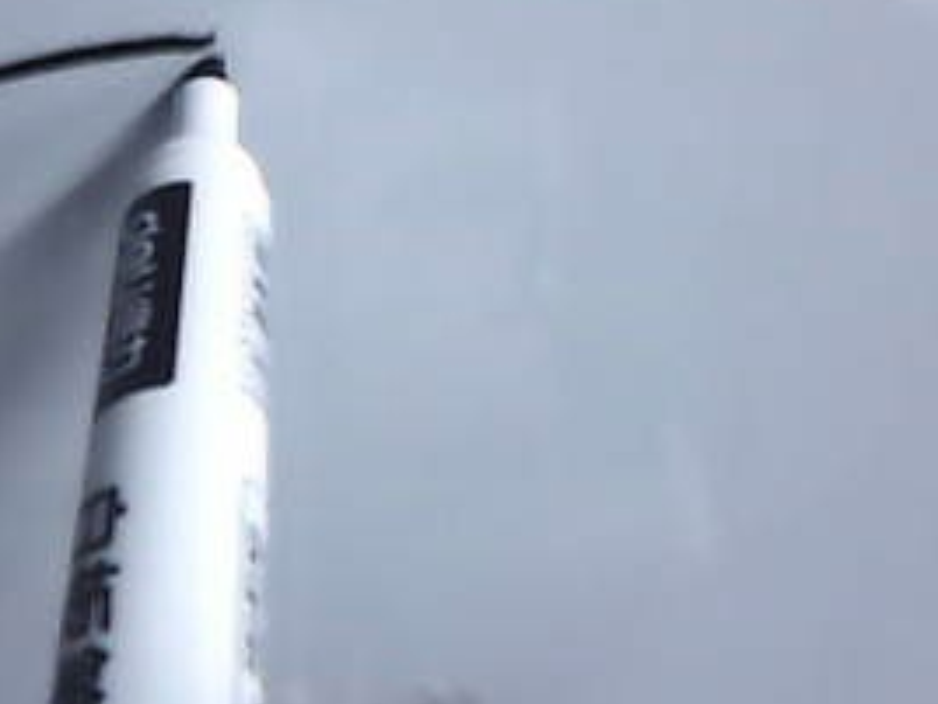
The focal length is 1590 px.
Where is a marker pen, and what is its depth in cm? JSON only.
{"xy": [155, 677], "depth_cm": 10.6}
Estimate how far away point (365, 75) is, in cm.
18.2
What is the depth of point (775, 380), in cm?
19.3
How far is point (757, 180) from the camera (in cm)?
18.3
